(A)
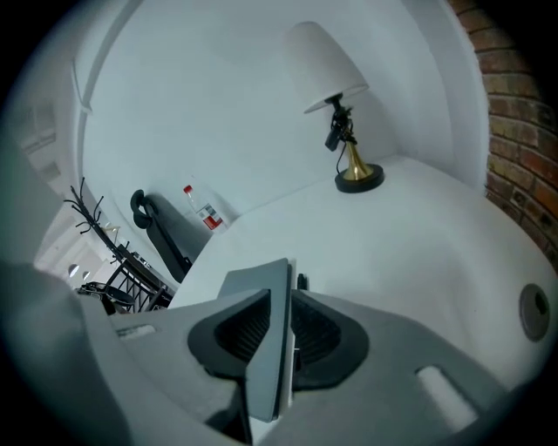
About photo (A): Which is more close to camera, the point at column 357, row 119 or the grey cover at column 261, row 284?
The grey cover at column 261, row 284

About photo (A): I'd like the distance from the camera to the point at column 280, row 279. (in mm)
Roughly 205 millimeters

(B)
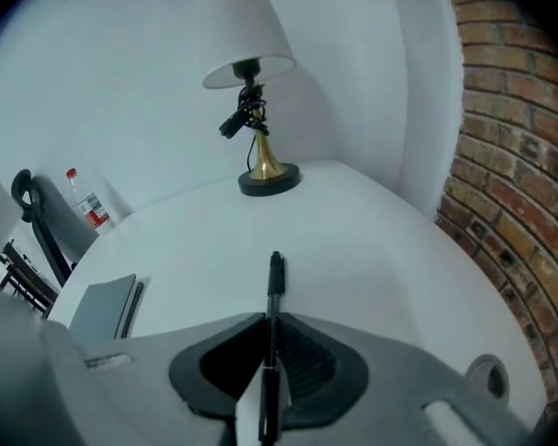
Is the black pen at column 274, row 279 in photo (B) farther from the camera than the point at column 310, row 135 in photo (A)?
No

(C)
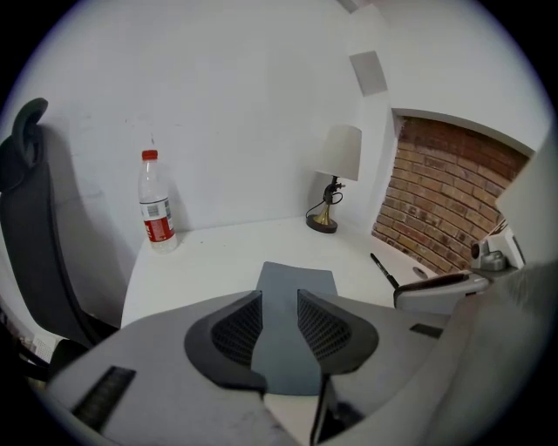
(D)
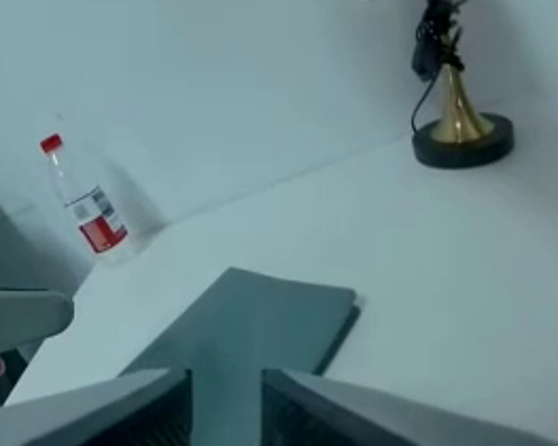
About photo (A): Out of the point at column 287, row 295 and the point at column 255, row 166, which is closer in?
The point at column 287, row 295

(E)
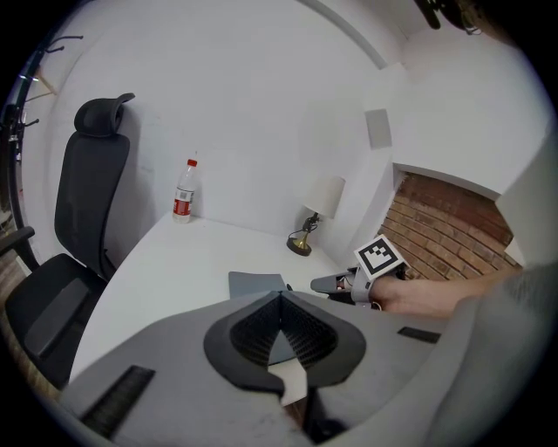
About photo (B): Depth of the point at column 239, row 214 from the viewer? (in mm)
Roughly 246 millimeters

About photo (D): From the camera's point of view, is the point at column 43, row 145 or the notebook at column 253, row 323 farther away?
The point at column 43, row 145

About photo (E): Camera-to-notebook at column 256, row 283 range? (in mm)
Roughly 329 millimeters

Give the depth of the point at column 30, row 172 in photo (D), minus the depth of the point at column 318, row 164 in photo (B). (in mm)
97 millimeters

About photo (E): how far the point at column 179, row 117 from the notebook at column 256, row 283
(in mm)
Roughly 652 millimeters

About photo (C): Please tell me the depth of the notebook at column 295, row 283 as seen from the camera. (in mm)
Roughly 247 millimeters

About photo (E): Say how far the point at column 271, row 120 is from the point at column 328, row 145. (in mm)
Roughly 314 millimeters

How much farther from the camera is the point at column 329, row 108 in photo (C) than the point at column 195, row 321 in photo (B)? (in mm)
322 millimeters

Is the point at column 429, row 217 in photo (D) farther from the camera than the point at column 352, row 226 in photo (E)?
No

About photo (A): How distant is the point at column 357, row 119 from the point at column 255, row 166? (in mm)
Roughly 369 millimeters

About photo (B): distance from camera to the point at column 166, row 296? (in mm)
Roughly 135 millimeters

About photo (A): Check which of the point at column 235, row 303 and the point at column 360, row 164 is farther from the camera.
The point at column 360, row 164

